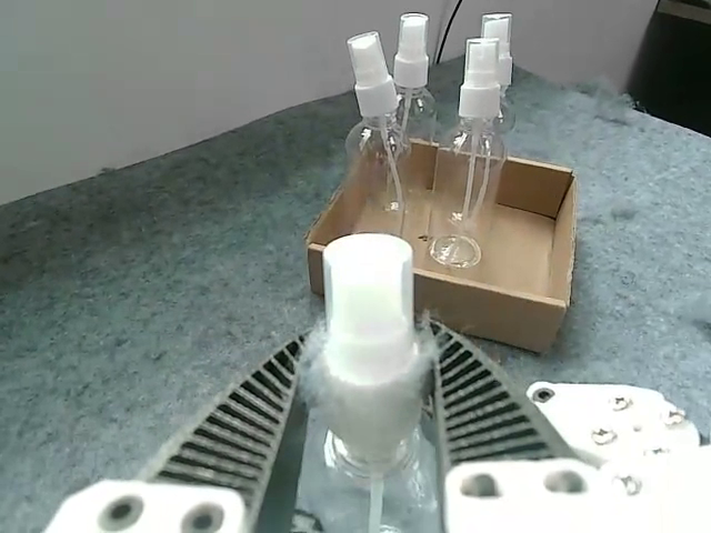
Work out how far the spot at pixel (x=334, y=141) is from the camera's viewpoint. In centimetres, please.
Maybe 48.1 centimetres.
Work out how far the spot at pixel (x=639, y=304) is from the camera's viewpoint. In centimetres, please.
Maybe 32.9 centimetres.
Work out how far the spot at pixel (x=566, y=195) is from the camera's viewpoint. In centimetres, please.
Maybe 37.5 centimetres.
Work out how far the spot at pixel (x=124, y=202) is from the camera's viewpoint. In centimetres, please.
Maybe 39.5 centimetres.
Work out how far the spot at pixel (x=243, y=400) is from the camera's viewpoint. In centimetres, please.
Maybe 10.2 centimetres.
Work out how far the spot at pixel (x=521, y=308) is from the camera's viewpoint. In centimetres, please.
Maybe 27.7 centimetres.
